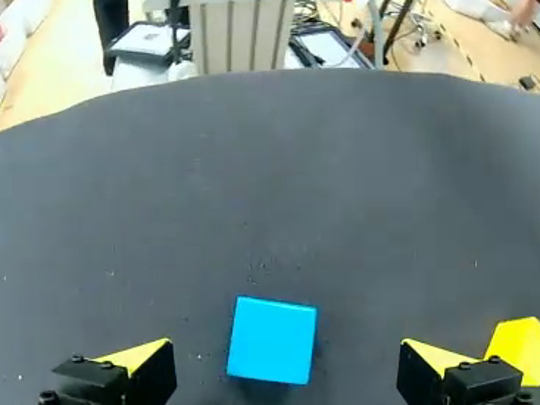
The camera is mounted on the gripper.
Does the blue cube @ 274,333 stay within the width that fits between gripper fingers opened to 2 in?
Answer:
yes
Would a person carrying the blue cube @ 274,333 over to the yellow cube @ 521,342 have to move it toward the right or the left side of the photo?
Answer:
right
